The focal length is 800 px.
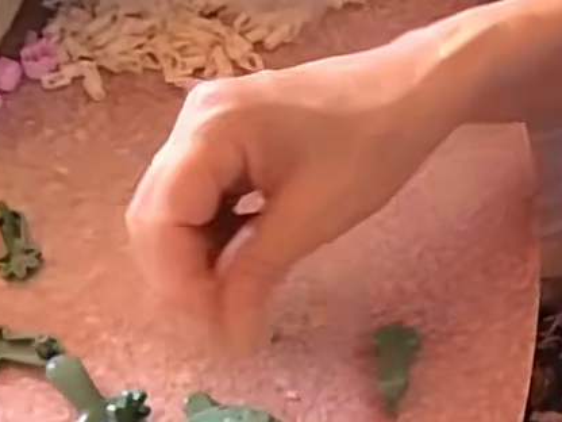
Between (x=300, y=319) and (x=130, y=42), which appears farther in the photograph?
(x=130, y=42)

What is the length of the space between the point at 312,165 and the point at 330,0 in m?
0.240

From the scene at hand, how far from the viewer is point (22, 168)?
409 millimetres

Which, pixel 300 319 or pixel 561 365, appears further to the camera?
pixel 561 365

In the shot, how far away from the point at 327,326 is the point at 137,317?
82 millimetres

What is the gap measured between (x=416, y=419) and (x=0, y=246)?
7.98 inches

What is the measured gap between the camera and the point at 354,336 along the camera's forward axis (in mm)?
331

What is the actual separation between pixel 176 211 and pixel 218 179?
0.056ft

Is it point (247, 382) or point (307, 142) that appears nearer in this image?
point (307, 142)

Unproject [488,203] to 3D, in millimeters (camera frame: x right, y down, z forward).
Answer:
(98, -4, 374)

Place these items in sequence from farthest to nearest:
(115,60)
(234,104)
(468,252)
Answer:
(115,60) → (468,252) → (234,104)

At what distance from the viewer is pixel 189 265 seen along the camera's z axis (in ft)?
0.837

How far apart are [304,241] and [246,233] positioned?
20 mm

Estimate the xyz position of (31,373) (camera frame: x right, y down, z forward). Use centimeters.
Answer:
(-10.3, 6.7, 32.9)

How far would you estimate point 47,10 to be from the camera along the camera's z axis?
19.19 inches

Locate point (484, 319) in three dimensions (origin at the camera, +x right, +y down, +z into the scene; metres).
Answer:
(0.086, 0.046, 0.334)

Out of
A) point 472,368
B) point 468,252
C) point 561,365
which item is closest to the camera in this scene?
point 472,368

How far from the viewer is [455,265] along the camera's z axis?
0.353 metres

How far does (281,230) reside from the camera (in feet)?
0.868

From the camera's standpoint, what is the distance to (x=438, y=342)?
0.329 meters

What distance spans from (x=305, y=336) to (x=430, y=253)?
0.071 m

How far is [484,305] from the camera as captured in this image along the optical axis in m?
0.339

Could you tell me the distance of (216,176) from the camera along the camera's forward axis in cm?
25.4
